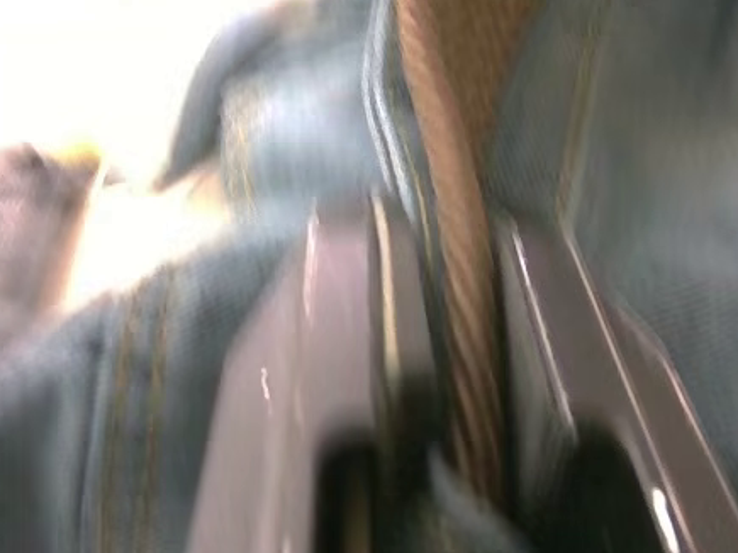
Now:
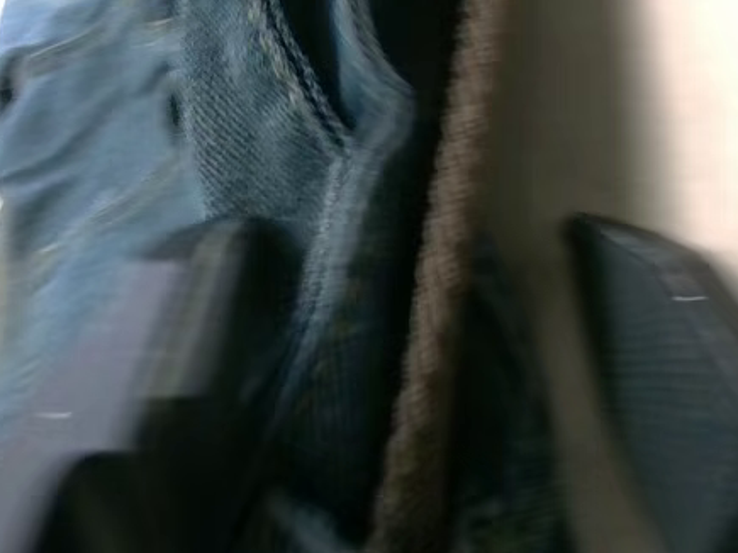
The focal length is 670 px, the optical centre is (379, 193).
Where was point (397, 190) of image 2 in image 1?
moved
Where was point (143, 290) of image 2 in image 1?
moved
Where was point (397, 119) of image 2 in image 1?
moved
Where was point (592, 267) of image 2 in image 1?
on the gripper
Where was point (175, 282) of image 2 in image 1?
moved
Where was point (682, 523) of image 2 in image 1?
on the gripper
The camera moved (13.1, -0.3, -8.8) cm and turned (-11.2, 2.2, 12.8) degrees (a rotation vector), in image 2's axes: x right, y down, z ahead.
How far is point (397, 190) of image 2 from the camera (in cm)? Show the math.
Same point in image 1: it moved, so can't triangulate
Depth by eye ≈ 7.6 cm
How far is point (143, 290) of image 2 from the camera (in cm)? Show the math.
Same point in image 1: it moved, so can't triangulate
Depth by eye ≈ 6.6 cm
